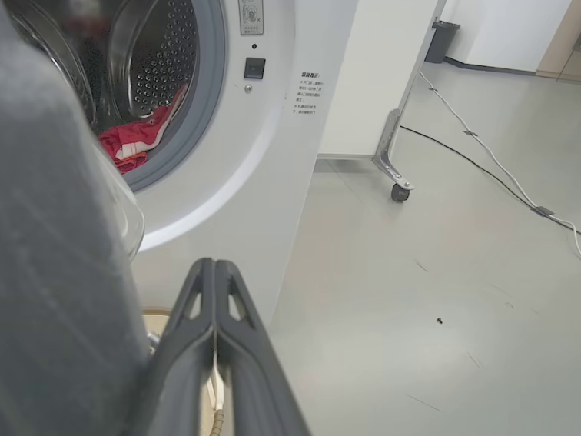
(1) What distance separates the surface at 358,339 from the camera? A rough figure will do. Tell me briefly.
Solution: Approximately 75cm.
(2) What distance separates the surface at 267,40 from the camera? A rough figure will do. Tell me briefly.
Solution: Approximately 38cm.
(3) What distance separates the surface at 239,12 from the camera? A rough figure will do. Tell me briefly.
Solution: Approximately 36cm.
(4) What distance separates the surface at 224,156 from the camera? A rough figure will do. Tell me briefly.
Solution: Approximately 43cm.
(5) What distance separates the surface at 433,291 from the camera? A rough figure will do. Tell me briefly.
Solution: Approximately 90cm.
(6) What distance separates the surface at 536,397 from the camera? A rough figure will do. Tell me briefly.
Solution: Approximately 72cm.
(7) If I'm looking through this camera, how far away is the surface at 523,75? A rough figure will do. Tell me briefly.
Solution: Around 309cm.
